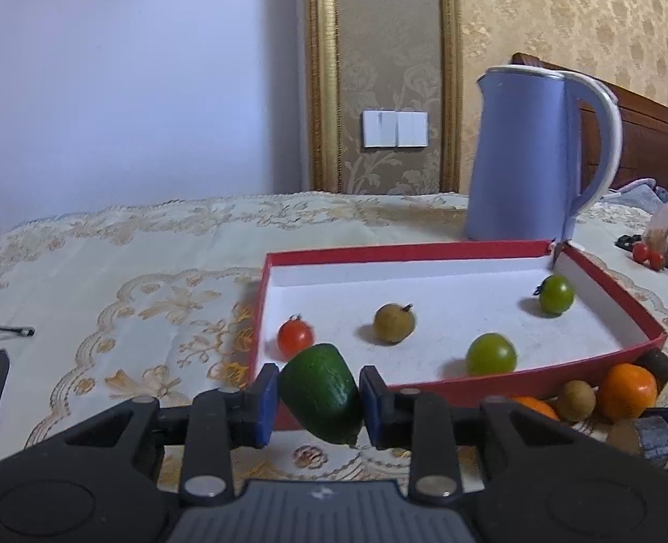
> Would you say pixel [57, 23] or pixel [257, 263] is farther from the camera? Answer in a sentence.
Of pixel [57, 23] and pixel [257, 263], the one with the larger depth is pixel [57, 23].
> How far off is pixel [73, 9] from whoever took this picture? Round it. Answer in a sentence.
Pixel [73, 9] is at a depth of 64cm.
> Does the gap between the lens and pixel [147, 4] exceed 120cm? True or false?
False
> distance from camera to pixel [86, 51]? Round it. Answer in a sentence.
The scene depth at pixel [86, 51] is 70cm.
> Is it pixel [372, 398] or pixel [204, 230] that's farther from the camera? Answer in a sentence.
Comparing pixel [372, 398] with pixel [204, 230], the object at greater depth is pixel [204, 230].
